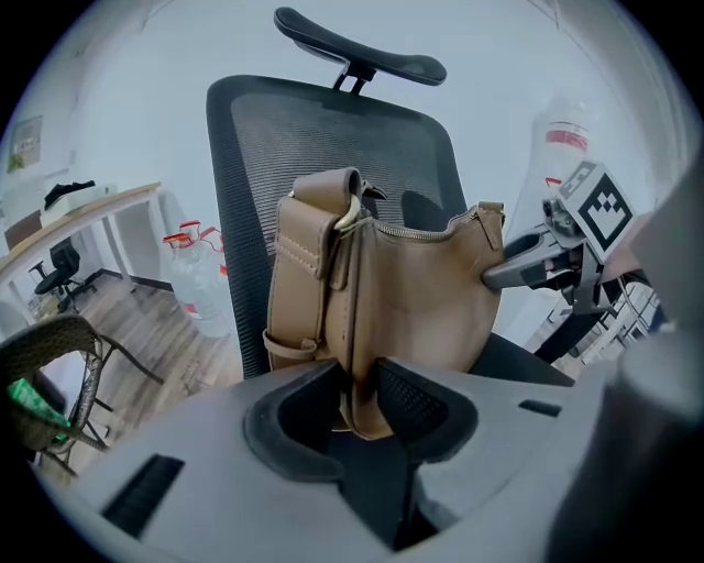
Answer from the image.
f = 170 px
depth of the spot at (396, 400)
3.5 inches
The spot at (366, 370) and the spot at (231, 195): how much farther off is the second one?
1.5 inches
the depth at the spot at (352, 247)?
4.0 inches
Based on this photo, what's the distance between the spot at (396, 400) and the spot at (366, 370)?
1.1 inches
